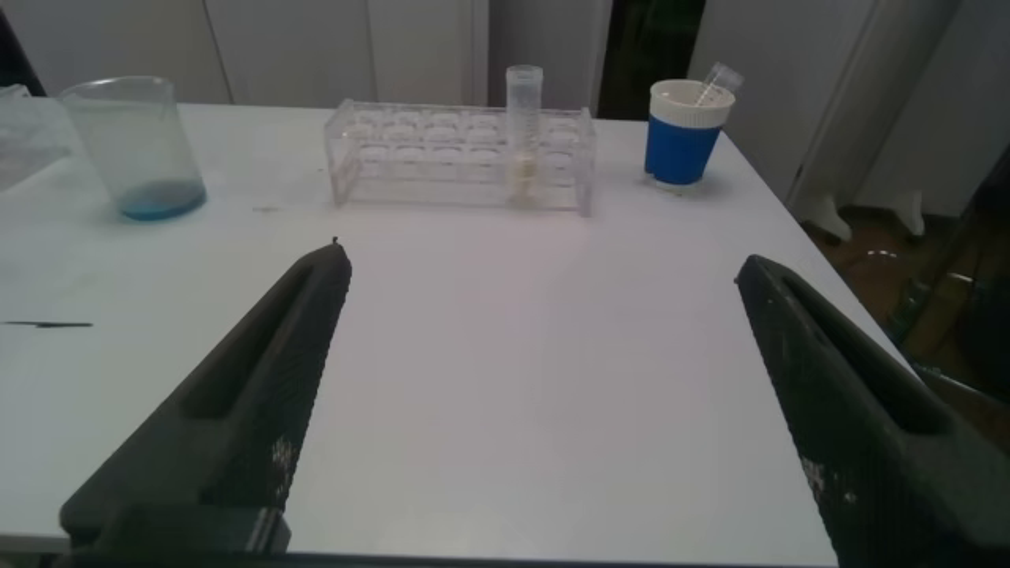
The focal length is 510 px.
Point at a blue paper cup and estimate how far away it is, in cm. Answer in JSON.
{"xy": [685, 125], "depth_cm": 47.3}
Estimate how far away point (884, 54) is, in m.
1.40
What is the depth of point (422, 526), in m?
0.25
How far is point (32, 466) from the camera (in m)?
0.27
